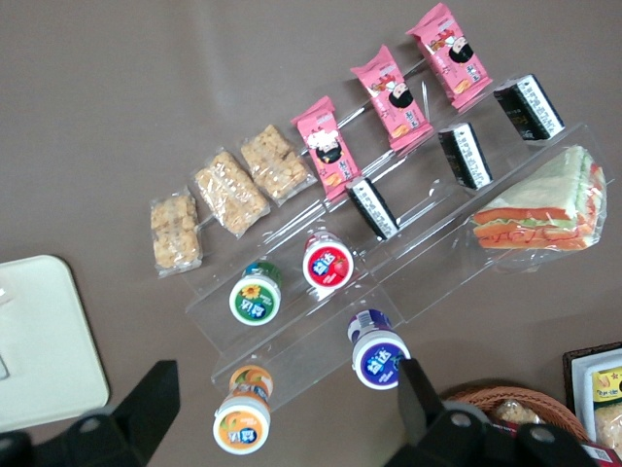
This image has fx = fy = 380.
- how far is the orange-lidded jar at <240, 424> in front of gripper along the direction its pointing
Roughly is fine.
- Still 19 cm.
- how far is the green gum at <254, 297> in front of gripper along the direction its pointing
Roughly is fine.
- Still 25 cm.
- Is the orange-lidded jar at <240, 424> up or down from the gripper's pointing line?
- Shift down.
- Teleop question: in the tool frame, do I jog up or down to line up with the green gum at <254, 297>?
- Move down.
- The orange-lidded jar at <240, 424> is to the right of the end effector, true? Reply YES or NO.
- NO
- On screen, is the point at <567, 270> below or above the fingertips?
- The point at <567, 270> appears above the fingertips in the photo.
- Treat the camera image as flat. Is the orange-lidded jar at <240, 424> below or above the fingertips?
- In the camera image, the orange-lidded jar at <240, 424> is below the fingertips.
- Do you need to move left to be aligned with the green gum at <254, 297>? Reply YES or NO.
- YES
